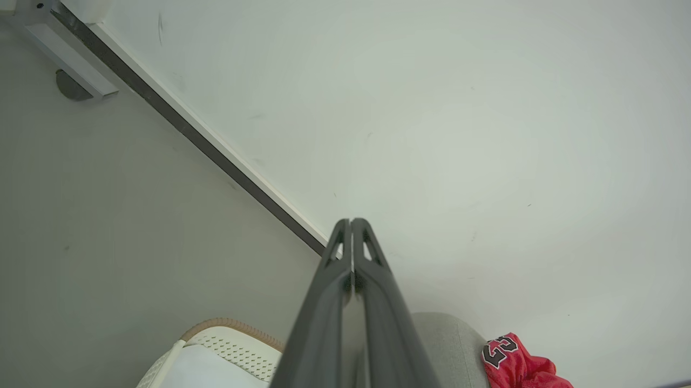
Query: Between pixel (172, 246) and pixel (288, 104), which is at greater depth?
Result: pixel (288, 104)
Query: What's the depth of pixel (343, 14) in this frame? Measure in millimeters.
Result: ~500 millimetres
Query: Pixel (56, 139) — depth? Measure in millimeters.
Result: ~446 millimetres
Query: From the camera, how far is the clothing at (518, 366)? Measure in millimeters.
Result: ~533 millimetres
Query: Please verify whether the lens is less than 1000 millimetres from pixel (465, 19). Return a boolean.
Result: true
